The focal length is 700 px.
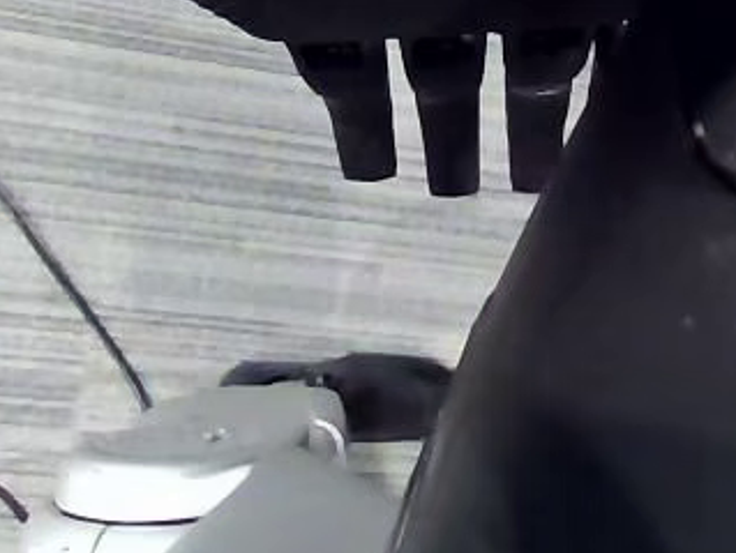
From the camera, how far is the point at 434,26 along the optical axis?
0.073m

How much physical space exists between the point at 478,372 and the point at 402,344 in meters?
0.540

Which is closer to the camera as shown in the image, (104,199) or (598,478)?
(598,478)

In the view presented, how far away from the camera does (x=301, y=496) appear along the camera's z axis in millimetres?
218

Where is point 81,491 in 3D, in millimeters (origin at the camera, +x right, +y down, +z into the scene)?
(-90, 69, 263)

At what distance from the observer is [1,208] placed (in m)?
0.601

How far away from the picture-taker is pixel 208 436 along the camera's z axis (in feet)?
0.961

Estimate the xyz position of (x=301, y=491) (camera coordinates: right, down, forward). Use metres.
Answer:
(-0.018, 0.063, 0.225)

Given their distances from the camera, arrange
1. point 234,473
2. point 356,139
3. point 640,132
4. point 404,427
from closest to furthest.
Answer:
point 640,132 → point 356,139 → point 234,473 → point 404,427

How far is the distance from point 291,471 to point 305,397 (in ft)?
0.281

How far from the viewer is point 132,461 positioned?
0.268 m

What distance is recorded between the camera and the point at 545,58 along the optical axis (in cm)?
11.2

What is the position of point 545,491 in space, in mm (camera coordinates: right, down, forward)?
(16, 19, 64)

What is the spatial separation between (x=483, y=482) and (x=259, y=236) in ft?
1.784

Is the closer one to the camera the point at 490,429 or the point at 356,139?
the point at 490,429

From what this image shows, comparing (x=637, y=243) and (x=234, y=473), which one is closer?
(x=637, y=243)

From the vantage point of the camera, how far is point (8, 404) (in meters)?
0.601

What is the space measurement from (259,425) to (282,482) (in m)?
0.071

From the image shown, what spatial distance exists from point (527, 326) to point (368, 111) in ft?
0.278

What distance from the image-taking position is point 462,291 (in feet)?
1.997

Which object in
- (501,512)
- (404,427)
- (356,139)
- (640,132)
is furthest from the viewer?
(404,427)

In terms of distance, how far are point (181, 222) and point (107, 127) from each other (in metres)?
0.094

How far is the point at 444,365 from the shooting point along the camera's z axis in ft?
1.967
